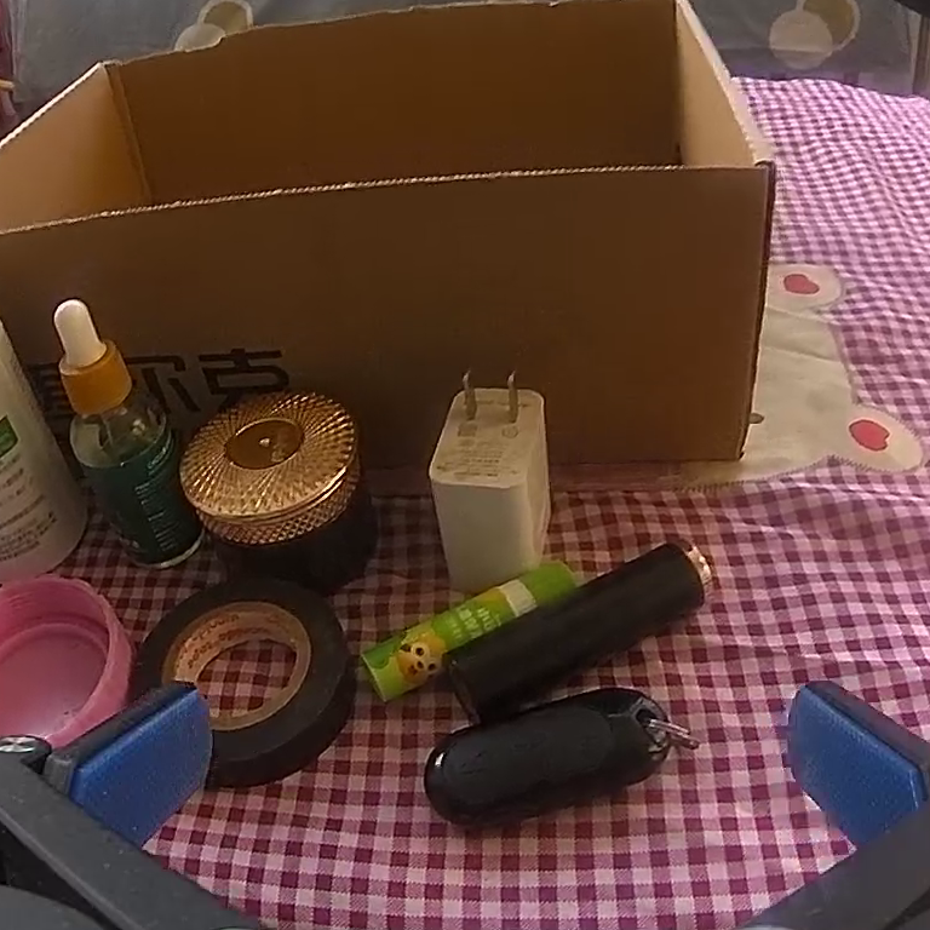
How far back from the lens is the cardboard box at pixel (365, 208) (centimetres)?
24.2 centimetres
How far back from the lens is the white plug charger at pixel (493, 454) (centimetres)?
25.0 centimetres
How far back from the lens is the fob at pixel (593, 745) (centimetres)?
21.6 centimetres
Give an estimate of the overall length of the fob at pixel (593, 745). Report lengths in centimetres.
6.3 centimetres
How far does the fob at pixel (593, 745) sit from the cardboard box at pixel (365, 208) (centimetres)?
15.5 centimetres
